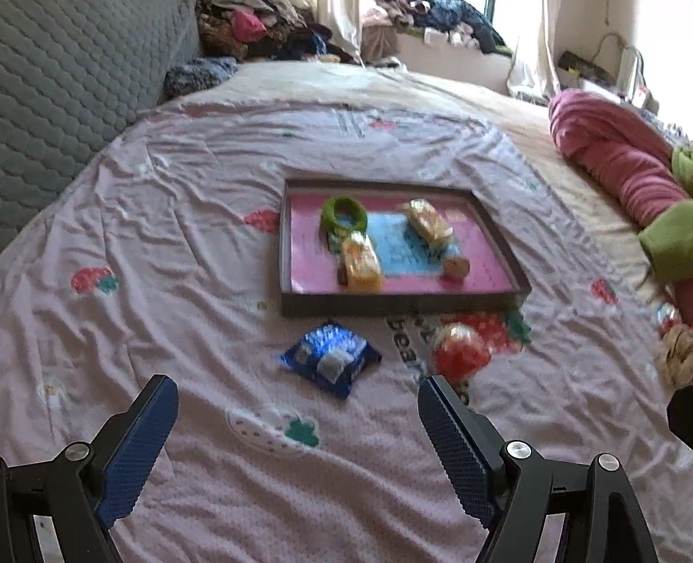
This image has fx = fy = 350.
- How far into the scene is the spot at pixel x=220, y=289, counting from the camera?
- 0.368 m.
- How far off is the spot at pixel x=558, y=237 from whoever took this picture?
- 0.533 m.
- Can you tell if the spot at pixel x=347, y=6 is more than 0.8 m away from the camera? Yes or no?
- Yes.
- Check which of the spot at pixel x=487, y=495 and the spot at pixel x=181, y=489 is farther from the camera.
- The spot at pixel x=181, y=489.
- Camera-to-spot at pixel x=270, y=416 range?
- 0.269 m.
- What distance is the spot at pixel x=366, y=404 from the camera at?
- 0.292 m.
